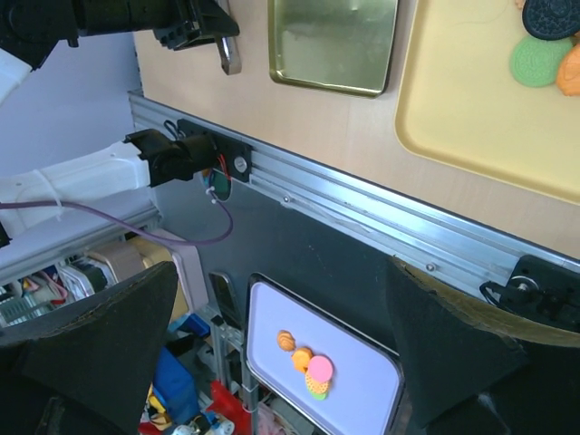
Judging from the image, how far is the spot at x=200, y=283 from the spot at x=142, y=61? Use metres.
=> The distance is about 0.501 metres.
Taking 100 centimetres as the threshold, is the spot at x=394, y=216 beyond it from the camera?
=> nope
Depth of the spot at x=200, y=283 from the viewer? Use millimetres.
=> It's 868 millimetres away.
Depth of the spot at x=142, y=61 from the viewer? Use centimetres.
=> The depth is 69.8 centimetres.
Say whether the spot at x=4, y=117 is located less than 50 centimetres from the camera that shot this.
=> nope
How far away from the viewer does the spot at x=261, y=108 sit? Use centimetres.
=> Around 53.3 centimetres.
